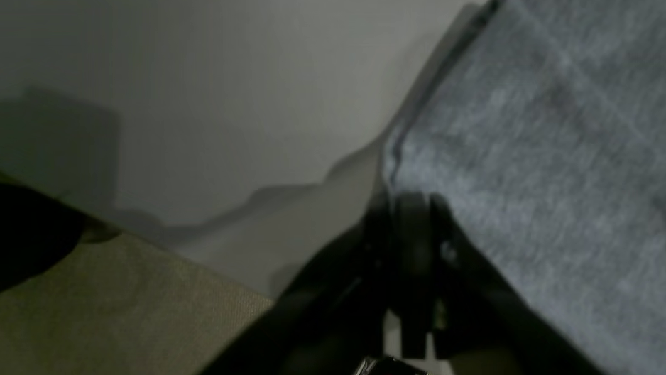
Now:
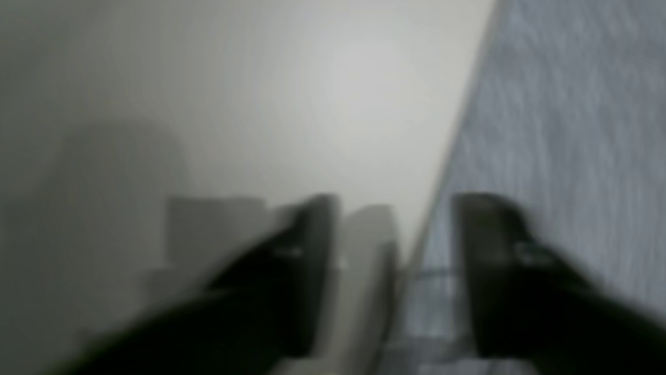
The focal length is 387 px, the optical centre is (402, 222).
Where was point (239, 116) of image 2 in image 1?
out of view
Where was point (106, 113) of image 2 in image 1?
out of view
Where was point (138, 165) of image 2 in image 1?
out of view
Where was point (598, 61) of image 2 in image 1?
out of view
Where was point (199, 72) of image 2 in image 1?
out of view
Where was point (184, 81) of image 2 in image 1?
out of view
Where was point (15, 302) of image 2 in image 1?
out of view
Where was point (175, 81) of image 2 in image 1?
out of view
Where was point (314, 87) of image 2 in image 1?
out of view
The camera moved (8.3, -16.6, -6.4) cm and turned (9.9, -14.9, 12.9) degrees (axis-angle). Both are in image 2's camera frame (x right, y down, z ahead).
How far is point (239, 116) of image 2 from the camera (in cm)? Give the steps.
Match in image 1: out of view, so can't triangulate
Depth ≈ 19.3 cm
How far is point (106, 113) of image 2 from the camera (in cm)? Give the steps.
Match in image 1: out of view, so can't triangulate
Depth ≈ 19.5 cm
